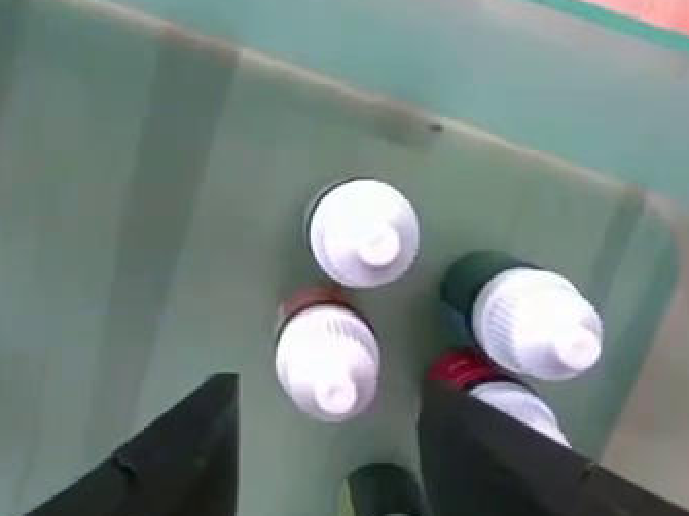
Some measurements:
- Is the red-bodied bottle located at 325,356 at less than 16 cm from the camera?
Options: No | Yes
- Yes
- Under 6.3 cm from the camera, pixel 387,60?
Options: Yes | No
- No
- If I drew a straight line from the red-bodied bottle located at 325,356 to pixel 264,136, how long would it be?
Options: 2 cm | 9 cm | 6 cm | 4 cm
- 6 cm
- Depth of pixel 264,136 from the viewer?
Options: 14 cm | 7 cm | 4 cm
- 14 cm
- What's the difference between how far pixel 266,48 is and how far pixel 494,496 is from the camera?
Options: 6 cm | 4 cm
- 6 cm
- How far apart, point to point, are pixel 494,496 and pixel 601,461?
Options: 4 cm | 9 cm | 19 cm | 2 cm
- 9 cm
